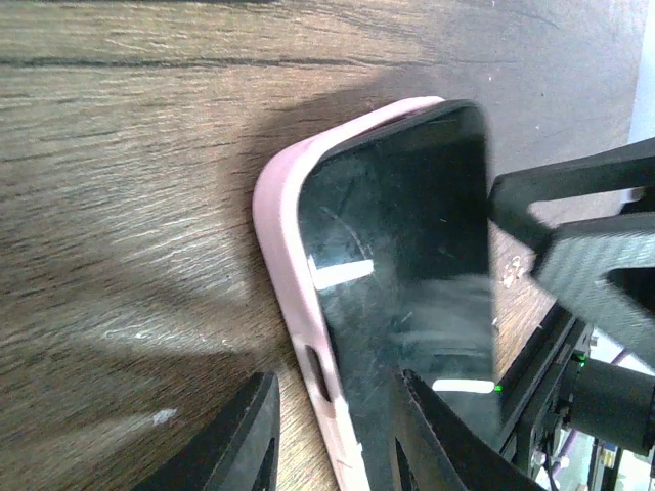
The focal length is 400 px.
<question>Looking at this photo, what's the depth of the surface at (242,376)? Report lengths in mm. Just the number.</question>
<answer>92</answer>
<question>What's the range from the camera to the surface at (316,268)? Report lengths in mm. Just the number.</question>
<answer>83</answer>
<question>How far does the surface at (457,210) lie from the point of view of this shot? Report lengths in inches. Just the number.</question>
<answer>4.6</answer>
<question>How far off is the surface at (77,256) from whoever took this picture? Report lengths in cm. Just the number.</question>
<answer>6.3</answer>
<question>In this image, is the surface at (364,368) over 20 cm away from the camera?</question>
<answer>Nope.</answer>
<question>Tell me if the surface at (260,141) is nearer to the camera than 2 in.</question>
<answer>Nope.</answer>
